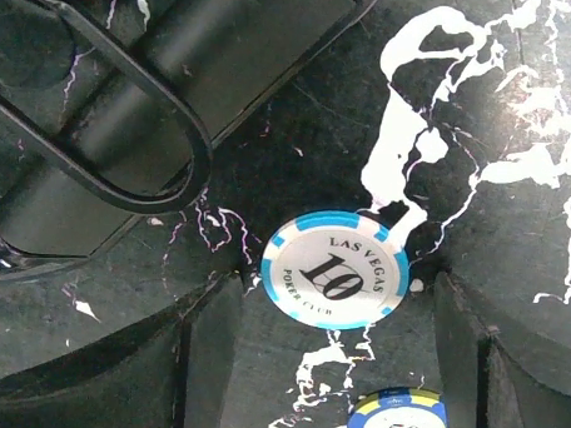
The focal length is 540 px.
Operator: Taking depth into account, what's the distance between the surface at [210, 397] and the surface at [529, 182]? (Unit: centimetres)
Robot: 8.9 centimeters
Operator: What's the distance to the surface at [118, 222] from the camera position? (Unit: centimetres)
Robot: 12.8 centimeters
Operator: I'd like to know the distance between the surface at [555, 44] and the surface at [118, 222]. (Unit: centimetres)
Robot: 10.2 centimeters
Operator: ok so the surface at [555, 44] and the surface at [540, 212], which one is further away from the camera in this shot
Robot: The surface at [540, 212]
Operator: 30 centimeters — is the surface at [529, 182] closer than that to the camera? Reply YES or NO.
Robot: YES
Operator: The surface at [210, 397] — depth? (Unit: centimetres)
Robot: 12.2 centimeters
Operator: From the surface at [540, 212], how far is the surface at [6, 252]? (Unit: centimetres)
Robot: 12.4 centimeters
